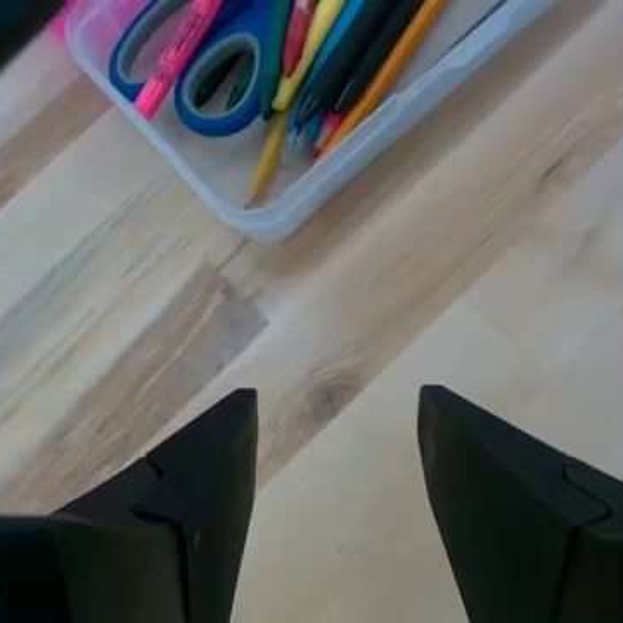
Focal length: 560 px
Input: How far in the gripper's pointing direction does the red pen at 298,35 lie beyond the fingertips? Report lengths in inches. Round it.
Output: 6 inches
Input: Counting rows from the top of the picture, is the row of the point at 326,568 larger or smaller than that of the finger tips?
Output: larger
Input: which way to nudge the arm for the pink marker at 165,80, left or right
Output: left
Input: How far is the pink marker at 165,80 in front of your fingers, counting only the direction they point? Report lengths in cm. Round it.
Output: 15 centimeters
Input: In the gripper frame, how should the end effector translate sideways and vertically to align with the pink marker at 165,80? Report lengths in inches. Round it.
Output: left by 2 inches, up by 3 inches
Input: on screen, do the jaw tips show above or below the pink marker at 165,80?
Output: below
